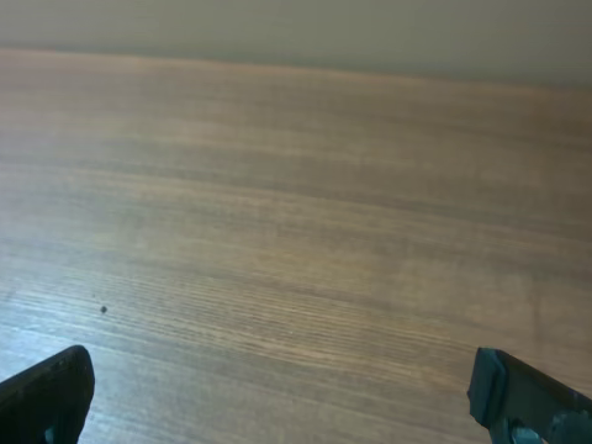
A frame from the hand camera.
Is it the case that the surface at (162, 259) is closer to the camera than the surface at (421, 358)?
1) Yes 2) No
2) No
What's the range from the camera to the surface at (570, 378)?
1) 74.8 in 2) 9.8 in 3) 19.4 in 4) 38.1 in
2) 9.8 in
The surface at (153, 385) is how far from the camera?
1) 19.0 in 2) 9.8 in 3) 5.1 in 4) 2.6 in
2) 9.8 in
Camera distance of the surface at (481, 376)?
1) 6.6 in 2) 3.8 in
2) 3.8 in
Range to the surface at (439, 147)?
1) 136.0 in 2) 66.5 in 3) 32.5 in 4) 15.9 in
4) 15.9 in
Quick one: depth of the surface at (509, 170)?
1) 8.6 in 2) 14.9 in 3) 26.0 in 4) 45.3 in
2) 14.9 in
